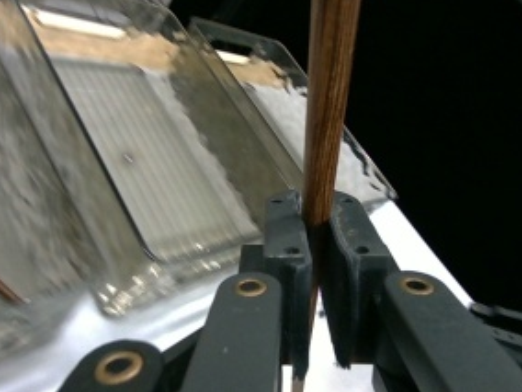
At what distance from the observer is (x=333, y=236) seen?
8.7 centimetres

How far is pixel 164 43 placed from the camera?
43.0cm

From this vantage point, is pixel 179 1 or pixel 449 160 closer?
pixel 449 160

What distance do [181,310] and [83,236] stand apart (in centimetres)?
11.4

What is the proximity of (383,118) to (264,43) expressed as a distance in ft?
2.709

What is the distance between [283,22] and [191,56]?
112.5 centimetres

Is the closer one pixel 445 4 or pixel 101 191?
pixel 101 191

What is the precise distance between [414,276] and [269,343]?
3.0cm

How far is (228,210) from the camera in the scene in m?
0.385

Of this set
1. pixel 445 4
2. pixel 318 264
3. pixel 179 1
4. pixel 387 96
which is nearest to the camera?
pixel 318 264

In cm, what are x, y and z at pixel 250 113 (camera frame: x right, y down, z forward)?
(-0.9, -7.8, 37.7)

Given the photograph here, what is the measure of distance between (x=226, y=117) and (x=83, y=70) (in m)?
0.144

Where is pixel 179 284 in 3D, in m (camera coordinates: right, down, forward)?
(-0.055, 0.060, 0.274)

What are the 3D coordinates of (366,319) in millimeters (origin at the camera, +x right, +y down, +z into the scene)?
(20, 23, 75)

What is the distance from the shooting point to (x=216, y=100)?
1.317 ft

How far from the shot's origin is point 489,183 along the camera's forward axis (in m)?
1.089

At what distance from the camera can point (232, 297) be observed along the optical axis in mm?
67

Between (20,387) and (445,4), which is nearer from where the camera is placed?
(20,387)

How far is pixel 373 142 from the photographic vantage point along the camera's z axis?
50.23 inches

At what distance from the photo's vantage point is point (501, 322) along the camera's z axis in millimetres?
291

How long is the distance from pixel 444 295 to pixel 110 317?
24.1 cm

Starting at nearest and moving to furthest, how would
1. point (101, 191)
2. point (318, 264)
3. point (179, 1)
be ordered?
point (318, 264)
point (101, 191)
point (179, 1)

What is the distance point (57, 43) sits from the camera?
371 mm
